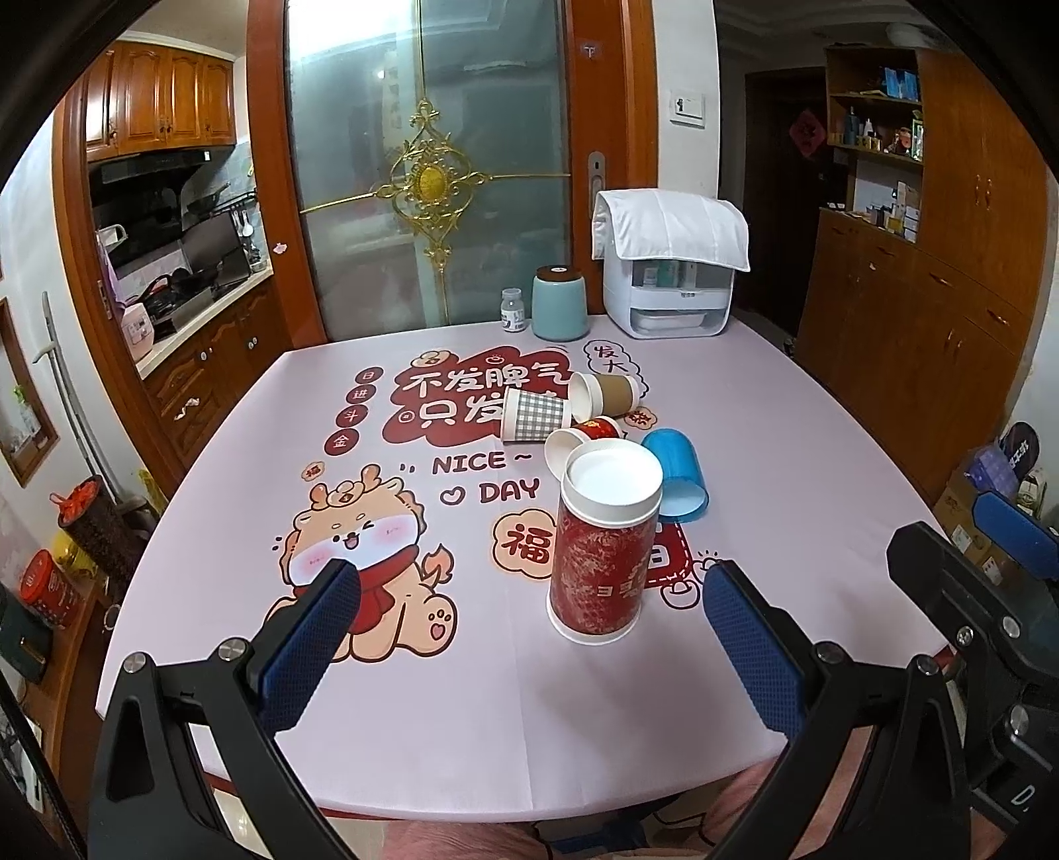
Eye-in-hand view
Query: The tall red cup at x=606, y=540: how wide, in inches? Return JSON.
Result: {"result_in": 2.6}
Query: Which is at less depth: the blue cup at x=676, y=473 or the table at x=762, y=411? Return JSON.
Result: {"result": "blue cup"}
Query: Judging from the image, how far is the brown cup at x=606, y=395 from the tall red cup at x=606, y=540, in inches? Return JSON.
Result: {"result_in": 13.0}
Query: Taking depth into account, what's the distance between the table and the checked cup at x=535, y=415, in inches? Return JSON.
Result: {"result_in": 15.3}
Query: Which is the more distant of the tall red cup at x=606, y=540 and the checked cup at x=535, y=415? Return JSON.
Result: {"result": "checked cup"}
